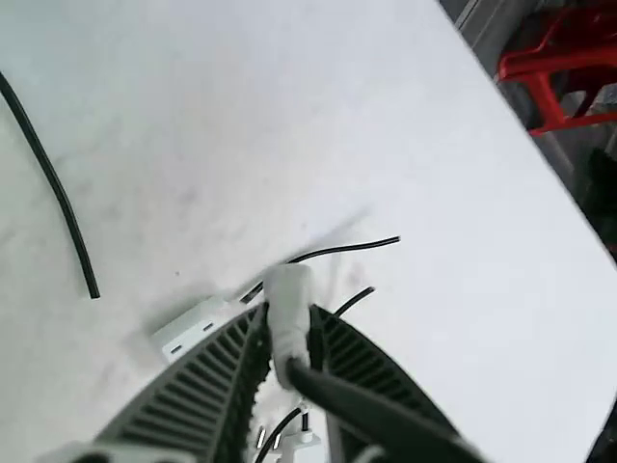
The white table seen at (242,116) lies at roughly 29.3 centimeters from the camera.
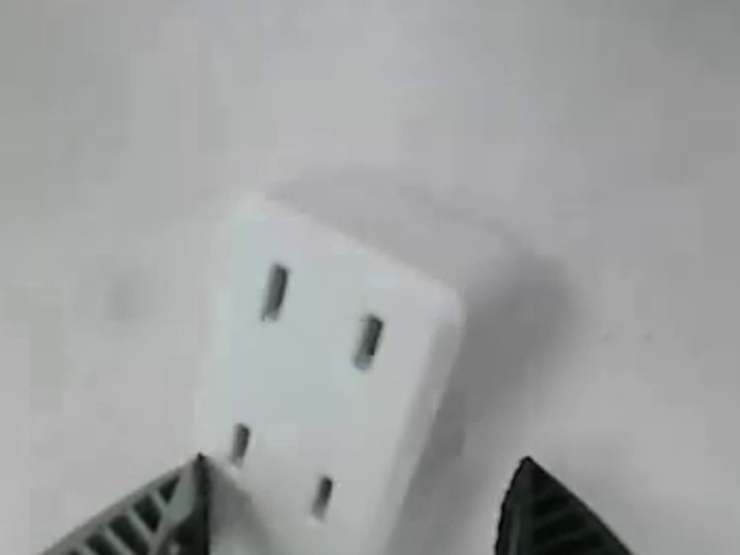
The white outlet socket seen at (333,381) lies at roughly 12.1 centimeters from the camera.
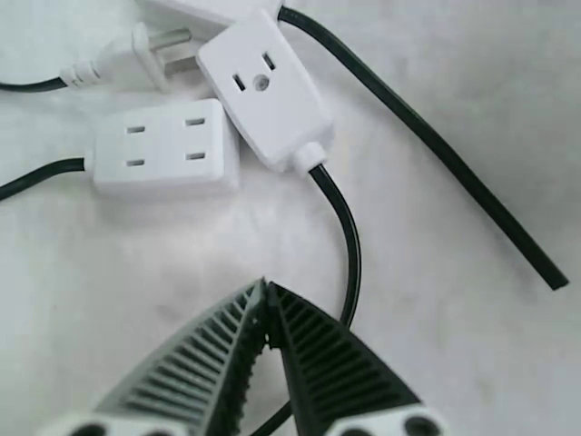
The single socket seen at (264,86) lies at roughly 13.6 centimeters from the camera.
